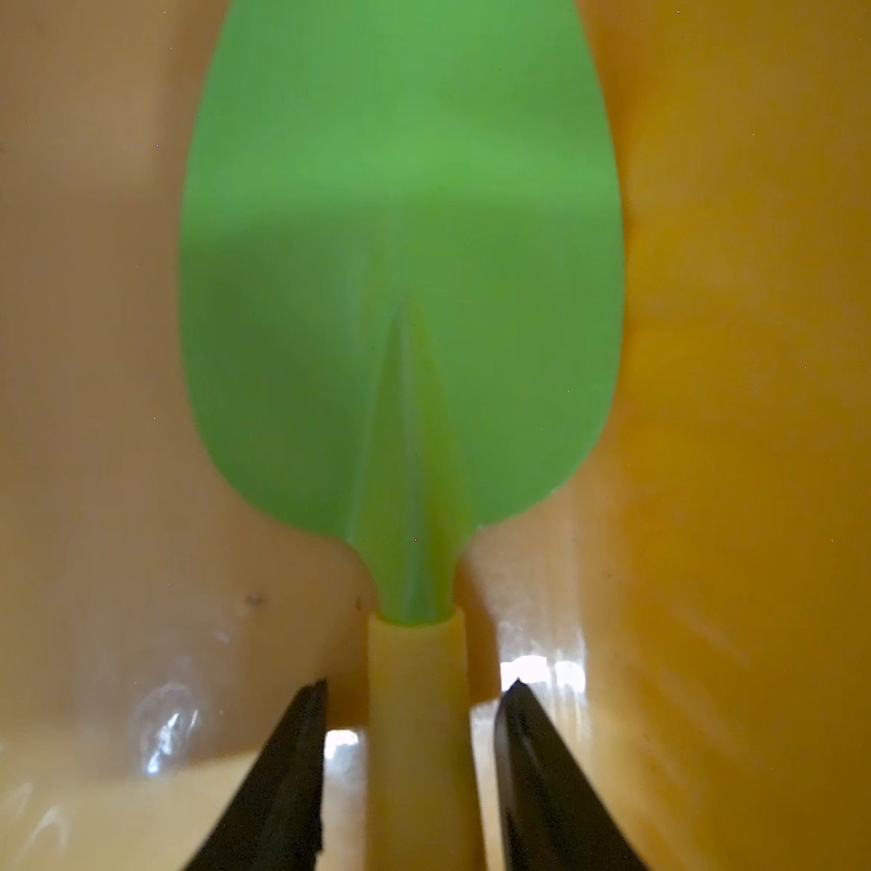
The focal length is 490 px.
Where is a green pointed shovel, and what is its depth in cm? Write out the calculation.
Pixel: (402, 207)
Opposite edges: (201, 435), (598, 435)
Size in pixels = 598 - 201 = 397 px
Real size ≈ 6.8 cm
Depth = focal length × real size / size in pixels = 490 × 6.8 / 397 = 8.4 cm
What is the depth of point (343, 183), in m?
0.077
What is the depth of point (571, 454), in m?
0.087
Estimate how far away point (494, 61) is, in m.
0.078
